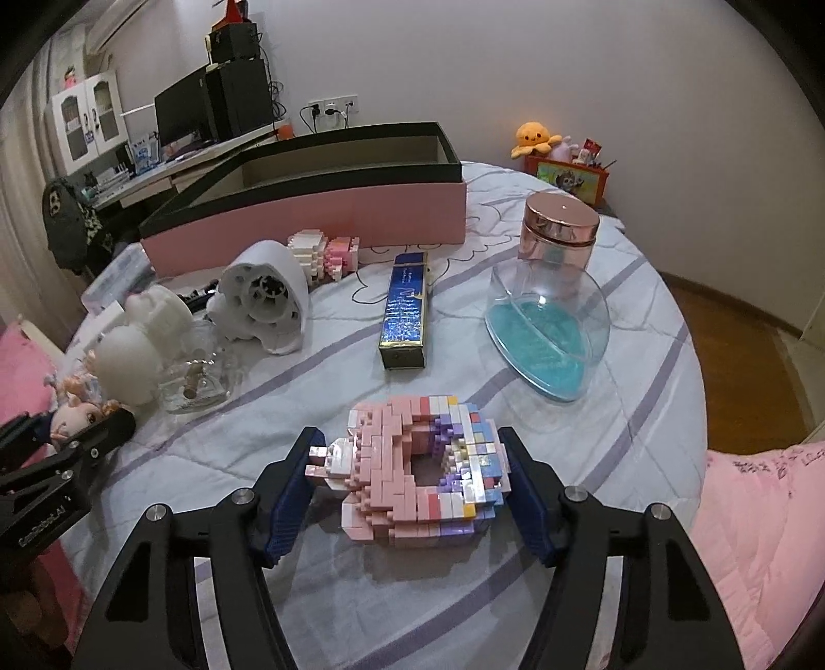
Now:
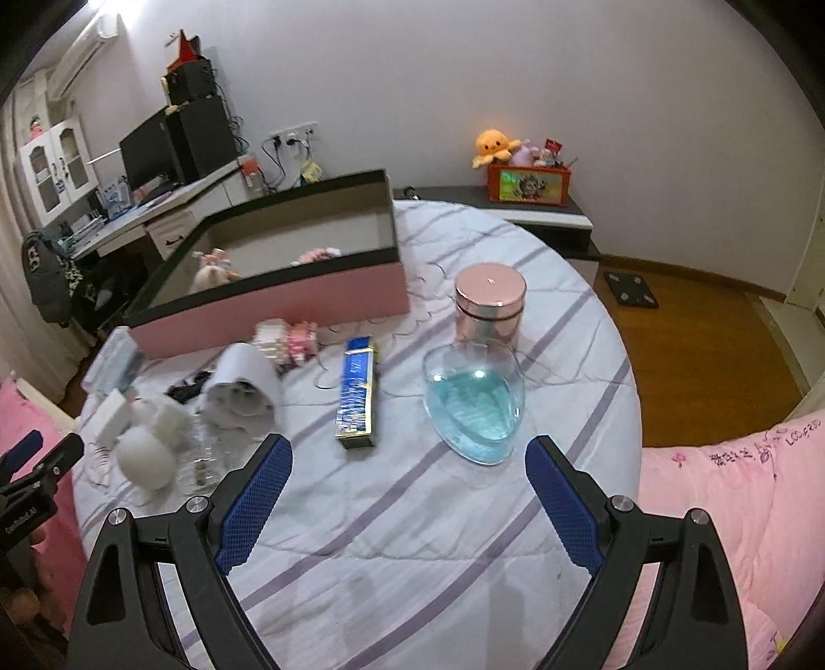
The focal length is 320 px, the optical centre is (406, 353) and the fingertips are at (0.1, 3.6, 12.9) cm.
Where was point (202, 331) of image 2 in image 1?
[224, 243]
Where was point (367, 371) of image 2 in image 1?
[421, 283]
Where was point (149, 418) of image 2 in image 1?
[144, 315]
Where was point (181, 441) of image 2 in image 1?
[179, 350]
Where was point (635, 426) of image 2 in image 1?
[699, 389]
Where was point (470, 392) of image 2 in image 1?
[537, 323]
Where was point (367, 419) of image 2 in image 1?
[421, 330]
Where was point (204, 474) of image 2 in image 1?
[198, 381]
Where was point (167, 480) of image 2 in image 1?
[151, 393]
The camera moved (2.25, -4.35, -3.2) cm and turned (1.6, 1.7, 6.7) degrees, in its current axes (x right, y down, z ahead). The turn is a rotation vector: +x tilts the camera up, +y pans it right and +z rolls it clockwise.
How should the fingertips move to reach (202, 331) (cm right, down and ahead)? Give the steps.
Same point in image 1: (224, 243)
Lens distortion: too large to triangulate
Depth ~ 24.1 cm
Right of the camera ~ -18.1 cm
Down from the camera ~ -2.0 cm
From the fingertips = (right, down, depth) - fingertips = (-18.1, -2.0, 24.1) - (0.1, 3.6, 12.9) = (-18.2, -5.6, 11.2) cm
If I closed now, would that point be between the fingertips? no
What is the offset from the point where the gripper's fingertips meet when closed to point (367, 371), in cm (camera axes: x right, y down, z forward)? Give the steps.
Same point in image 1: (421, 283)
Lens distortion: small
Corrected for the turn = (421, 283) rotated by (-1.6, -1.7, -6.7) degrees = (404, 292)
Shift in y = 292 - 371 = -79 px
Pixels from centre = 292 - 353 = -61 px
Depth = (focal length * move down - pixels from centre * move ahead) / shift = (320 * (-4.35) - (-61) * (-3.2)) / (-79) = (-1392 - 195.2) / (-79) = -1587.2 / (-79) = 20.1 cm
Right of the camera = (x - centre x) * depth / focal length = (367 - 406) * 20.1 / 320 = -2.4 cm
Down from the camera = (y - centre y) * depth / focal length = (371 - 353) * 20.1 / 320 = 1.1 cm
From the fingertips = (right, down, depth) - fingertips = (-2.4, 1.1, 20.1) - (0.1, 3.6, 12.9) = (-2.5, -2.5, 7.2) cm
If I closed now, would that point be between the fingertips? no
